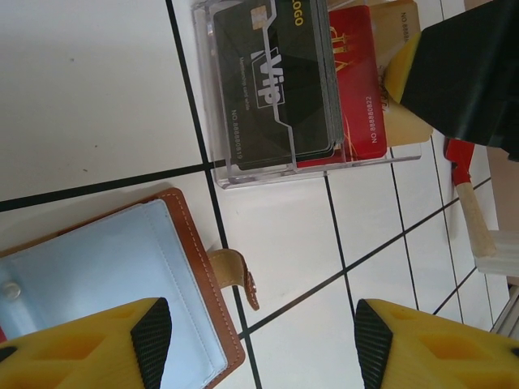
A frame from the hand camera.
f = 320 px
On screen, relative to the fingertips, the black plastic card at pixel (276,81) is higher.
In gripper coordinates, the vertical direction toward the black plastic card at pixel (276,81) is up.
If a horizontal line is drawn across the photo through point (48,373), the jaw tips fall above it.
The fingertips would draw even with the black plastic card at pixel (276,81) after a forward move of 12 centimetres.
